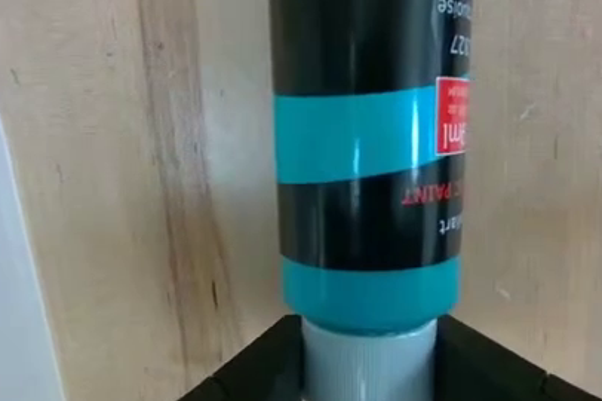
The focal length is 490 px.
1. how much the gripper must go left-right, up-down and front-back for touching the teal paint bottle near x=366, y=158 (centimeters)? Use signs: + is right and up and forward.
[-0.4, 4.4, -1.8]
